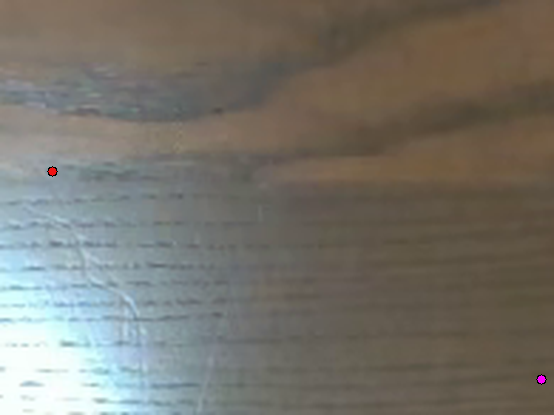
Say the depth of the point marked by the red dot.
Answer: approximately 7.8 inches
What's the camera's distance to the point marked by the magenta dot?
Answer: approximately 8.7 inches
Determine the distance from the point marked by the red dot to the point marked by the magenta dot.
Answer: approximately 4.7 inches
